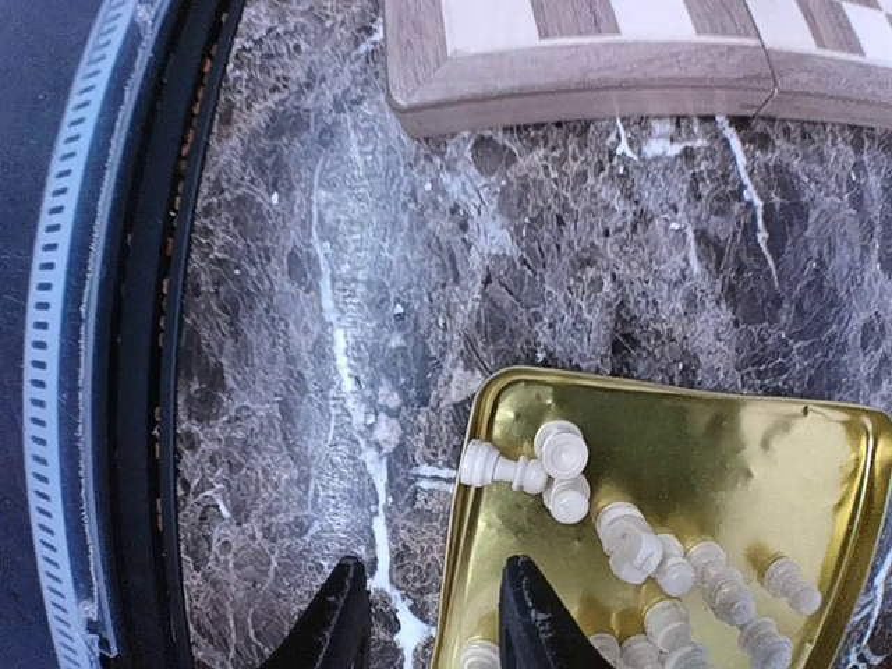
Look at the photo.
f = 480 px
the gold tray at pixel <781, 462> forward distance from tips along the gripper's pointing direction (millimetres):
47
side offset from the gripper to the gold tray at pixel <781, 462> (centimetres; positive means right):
13.1
